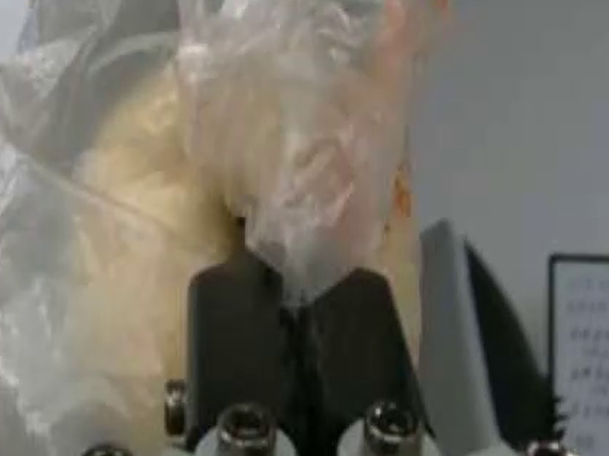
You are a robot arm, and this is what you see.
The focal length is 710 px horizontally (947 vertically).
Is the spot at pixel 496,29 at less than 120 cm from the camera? no
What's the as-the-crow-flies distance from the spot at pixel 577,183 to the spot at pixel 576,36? Close to 0.365 m.
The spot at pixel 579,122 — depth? Depth: 2.405 m.
